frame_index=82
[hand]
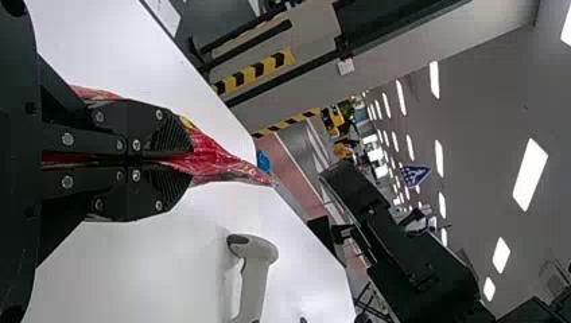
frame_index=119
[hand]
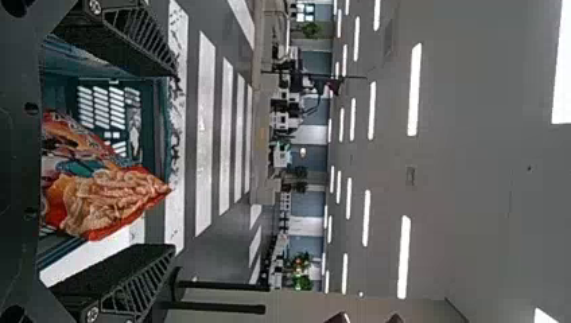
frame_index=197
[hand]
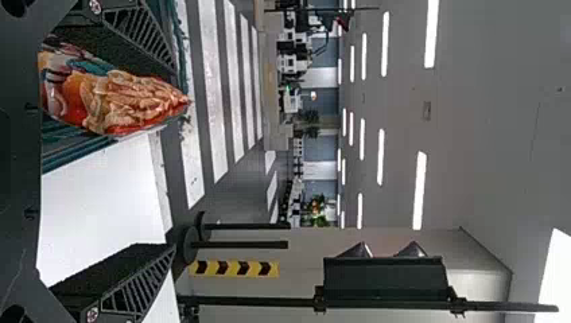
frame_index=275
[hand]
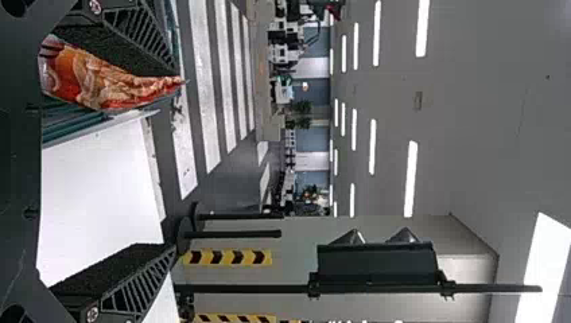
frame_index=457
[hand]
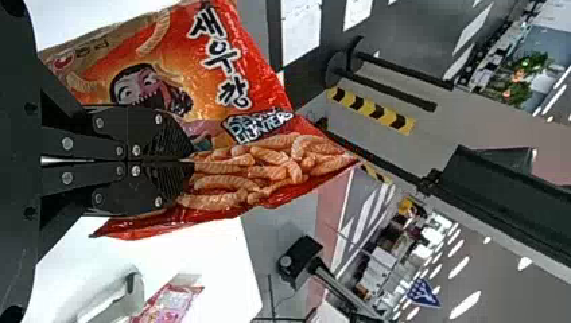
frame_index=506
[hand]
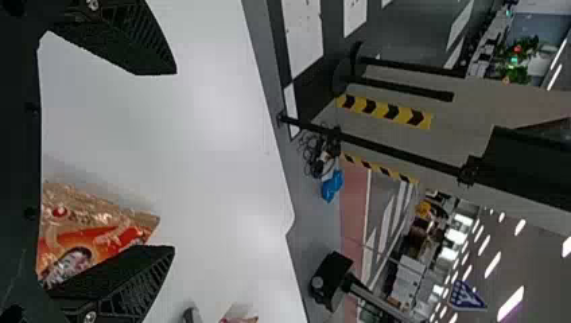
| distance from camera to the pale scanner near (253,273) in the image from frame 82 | 0.47m. |
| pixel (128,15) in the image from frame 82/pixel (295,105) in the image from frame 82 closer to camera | Pixel (128,15) in the image from frame 82. |
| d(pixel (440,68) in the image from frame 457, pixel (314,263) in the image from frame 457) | 4.55m. |
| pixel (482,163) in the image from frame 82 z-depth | 4.51m. |
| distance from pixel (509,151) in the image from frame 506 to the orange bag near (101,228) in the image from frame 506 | 1.57m. |
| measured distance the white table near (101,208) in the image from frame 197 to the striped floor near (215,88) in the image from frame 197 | 3.04m. |
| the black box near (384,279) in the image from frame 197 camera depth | 1.73m. |
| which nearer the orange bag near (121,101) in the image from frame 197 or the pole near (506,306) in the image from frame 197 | The orange bag. |
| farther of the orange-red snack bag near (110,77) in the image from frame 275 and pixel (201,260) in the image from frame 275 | Pixel (201,260) in the image from frame 275. |
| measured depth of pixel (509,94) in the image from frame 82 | 3.16m. |
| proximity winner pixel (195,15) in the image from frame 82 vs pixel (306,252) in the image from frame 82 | Pixel (306,252) in the image from frame 82. |
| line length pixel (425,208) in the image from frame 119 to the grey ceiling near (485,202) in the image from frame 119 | 1.16m. |
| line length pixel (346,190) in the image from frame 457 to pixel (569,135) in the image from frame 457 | 2.89m. |
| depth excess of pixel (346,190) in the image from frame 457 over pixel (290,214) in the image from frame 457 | 1.35m. |
